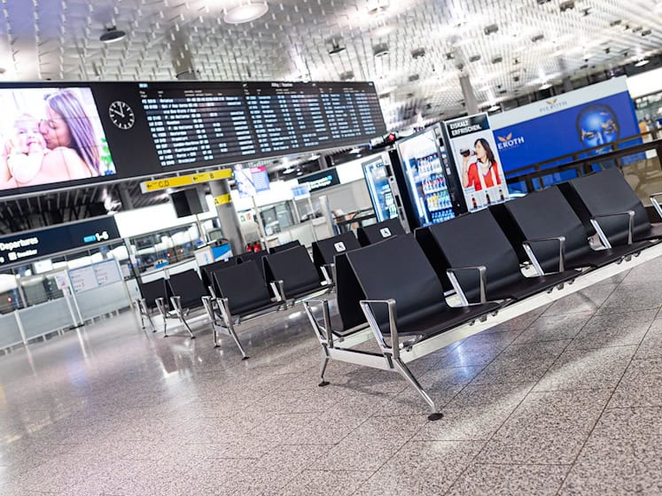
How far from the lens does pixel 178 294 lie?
9073mm

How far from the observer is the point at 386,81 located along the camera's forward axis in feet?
52.0

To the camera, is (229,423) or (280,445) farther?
(229,423)

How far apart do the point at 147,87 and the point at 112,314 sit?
14080 mm

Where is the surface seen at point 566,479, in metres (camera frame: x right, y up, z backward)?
(0.80, -0.79, -2.11)

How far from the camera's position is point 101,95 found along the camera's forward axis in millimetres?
7096

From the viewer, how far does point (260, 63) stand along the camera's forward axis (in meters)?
10.7

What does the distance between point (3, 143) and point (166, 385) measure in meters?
2.94

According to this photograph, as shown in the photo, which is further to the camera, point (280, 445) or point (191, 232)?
point (191, 232)

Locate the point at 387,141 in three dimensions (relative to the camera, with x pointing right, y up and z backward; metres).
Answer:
(0.97, 1.83, -10.58)

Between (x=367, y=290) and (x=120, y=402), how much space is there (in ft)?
9.74

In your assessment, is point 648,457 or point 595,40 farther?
point 595,40

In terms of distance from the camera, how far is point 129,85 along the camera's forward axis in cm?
740

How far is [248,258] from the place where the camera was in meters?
9.01

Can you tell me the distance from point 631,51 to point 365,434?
27.1 m

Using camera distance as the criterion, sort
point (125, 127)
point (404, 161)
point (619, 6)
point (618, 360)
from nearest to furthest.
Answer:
point (618, 360)
point (125, 127)
point (404, 161)
point (619, 6)

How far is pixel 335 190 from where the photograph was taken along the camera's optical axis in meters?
20.0

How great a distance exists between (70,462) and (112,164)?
3.94m

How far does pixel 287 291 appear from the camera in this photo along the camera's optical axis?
6.94 meters

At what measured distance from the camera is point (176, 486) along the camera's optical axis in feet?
9.98

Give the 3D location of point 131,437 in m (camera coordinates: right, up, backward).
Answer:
(-1.35, -1.29, -4.19)

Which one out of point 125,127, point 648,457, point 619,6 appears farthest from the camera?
point 619,6

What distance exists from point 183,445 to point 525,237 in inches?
103
